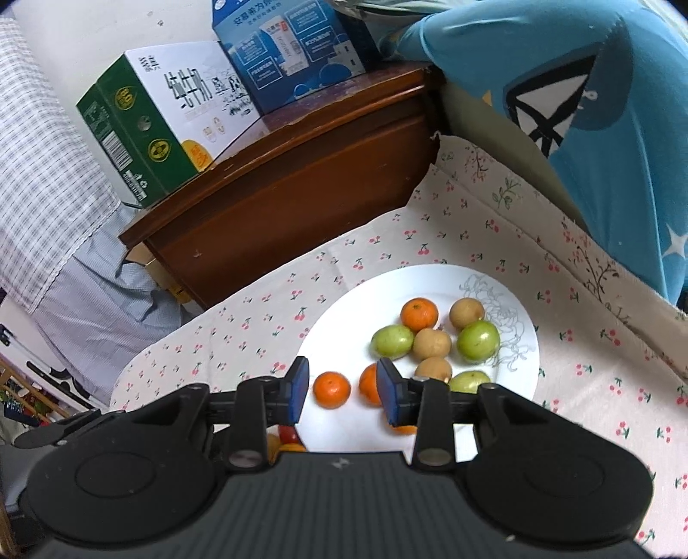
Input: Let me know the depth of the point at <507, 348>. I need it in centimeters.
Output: 21.1 cm
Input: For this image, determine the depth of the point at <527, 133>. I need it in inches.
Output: 7.1 in
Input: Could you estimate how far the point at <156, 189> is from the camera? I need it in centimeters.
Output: 35.8 cm
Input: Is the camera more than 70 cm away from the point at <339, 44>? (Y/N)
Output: N
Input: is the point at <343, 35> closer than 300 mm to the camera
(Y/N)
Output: N
